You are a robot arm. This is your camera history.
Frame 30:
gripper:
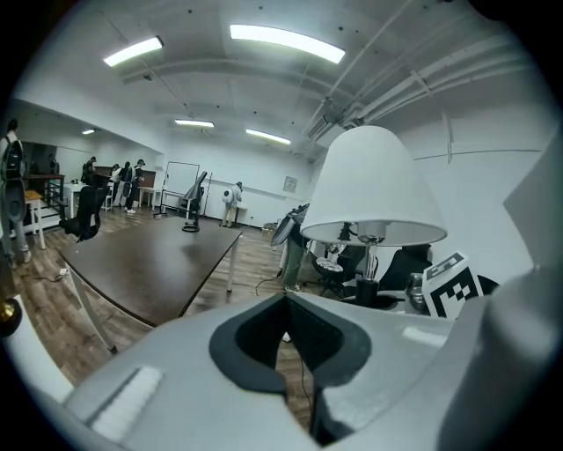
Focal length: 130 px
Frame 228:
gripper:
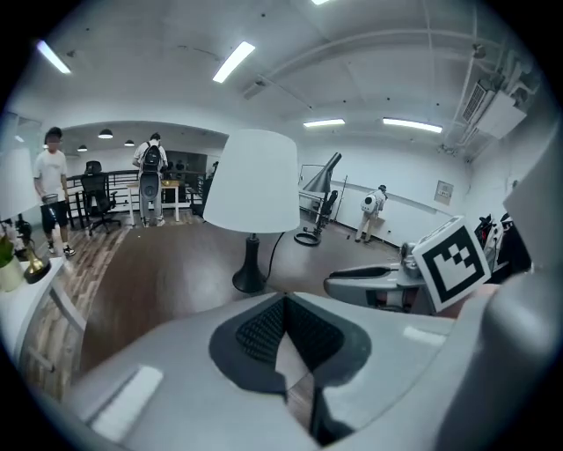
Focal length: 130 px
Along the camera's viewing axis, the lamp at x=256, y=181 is 0.22 m out.
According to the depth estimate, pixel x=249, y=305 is 0.08 m from the camera.
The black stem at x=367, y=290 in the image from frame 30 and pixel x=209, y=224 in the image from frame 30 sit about 1.39 m from each other.
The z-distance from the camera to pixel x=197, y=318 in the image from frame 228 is 0.06 m.
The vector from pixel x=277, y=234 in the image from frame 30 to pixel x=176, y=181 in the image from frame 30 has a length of 3.45 m.
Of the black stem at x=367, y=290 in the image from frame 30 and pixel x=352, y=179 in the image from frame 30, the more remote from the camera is the black stem at x=367, y=290 in the image from frame 30.
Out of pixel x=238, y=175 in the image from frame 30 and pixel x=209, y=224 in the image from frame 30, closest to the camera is pixel x=209, y=224 in the image from frame 30.
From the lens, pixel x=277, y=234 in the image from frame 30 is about 1.67 m away.
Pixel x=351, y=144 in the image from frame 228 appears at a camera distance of 3.38 m.
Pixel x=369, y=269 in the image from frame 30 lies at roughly 0.18 m from the camera.
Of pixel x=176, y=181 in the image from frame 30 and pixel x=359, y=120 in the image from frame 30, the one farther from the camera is pixel x=176, y=181 in the image from frame 30.
